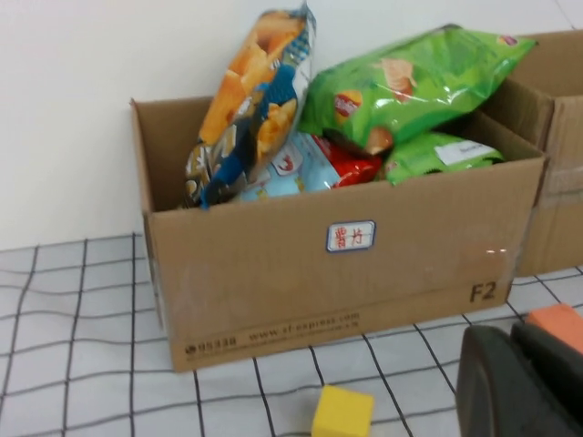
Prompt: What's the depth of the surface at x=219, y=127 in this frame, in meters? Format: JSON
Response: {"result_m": 0.434}

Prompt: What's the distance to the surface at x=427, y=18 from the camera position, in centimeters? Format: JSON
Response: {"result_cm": 54.6}

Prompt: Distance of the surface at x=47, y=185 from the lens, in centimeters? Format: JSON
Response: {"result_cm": 54.6}

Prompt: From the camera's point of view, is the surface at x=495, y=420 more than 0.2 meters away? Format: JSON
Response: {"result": false}

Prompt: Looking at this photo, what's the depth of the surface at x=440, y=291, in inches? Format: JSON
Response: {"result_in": 18.3}

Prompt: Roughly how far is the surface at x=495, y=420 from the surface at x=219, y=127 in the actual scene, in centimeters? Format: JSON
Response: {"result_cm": 37.8}

